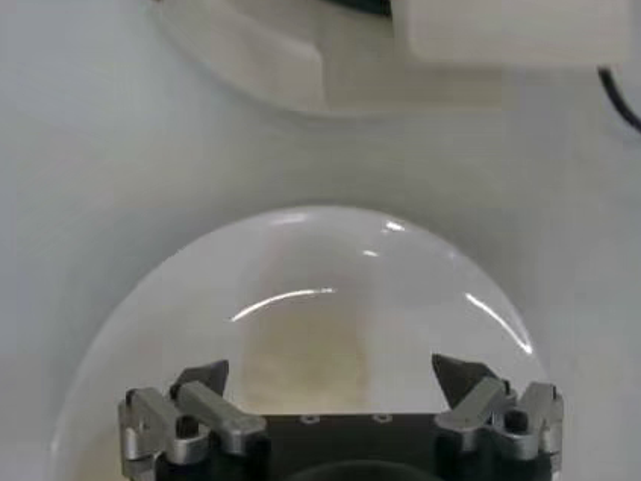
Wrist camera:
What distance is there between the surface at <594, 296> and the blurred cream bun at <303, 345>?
226 mm.

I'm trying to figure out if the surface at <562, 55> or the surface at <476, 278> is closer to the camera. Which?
The surface at <562, 55>.

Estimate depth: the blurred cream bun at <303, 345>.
317 mm.

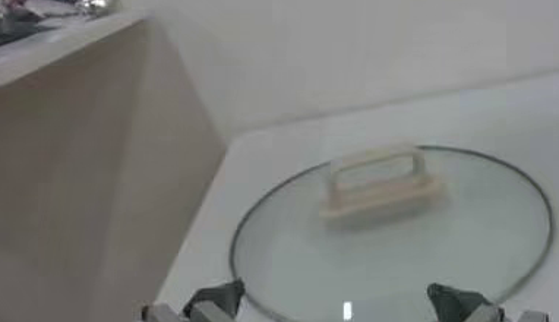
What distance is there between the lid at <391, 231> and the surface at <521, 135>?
215 mm.

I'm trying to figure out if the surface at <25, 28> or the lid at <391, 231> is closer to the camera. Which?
The lid at <391, 231>.

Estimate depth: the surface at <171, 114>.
737 mm.

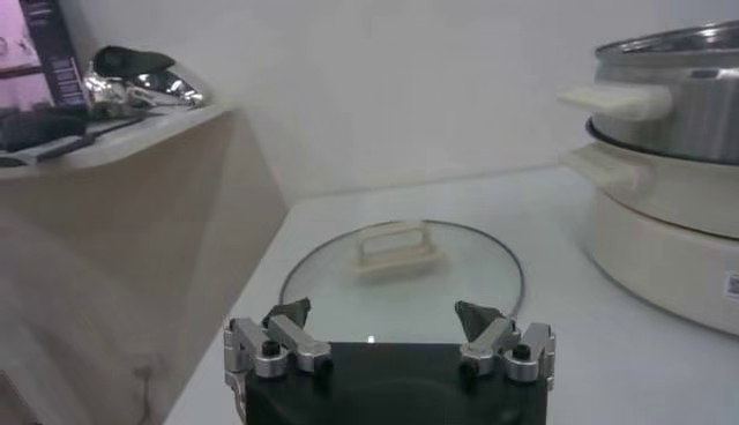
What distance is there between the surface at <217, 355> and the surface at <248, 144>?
430 mm.

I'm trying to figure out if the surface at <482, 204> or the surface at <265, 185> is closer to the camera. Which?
The surface at <482, 204>.

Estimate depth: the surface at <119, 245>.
813 mm.

